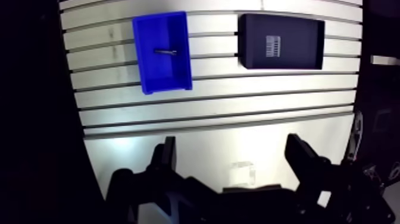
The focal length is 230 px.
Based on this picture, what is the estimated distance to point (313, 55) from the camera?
20.08 inches

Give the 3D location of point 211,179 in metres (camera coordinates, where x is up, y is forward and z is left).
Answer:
(-0.183, 0.628, -0.057)

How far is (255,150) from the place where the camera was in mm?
602

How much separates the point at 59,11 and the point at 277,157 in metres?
0.694

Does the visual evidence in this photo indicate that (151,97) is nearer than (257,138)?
Yes

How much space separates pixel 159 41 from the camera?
1.575 ft

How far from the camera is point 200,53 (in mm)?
501

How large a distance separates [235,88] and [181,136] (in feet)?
0.578

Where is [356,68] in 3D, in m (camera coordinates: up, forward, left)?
(0.137, 0.536, -0.489)

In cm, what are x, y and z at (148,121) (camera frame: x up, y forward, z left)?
(-1.7, 56.1, 10.6)

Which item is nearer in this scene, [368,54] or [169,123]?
[169,123]

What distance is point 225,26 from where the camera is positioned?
480 millimetres

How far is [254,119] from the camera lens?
0.577 meters

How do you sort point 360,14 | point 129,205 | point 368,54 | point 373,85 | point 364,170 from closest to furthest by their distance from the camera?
point 129,205 < point 360,14 < point 368,54 < point 373,85 < point 364,170

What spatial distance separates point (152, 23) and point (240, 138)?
0.353 metres

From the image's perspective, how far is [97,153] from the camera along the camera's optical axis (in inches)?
22.48

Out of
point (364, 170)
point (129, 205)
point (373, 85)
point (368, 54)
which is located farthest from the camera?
point (364, 170)

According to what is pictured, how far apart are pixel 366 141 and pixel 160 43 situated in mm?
2403

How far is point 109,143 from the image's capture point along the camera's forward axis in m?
0.561

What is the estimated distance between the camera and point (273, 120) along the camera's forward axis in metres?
0.581

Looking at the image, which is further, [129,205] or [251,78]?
[251,78]

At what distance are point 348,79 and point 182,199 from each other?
0.662 meters

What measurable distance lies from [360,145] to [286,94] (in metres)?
2.038
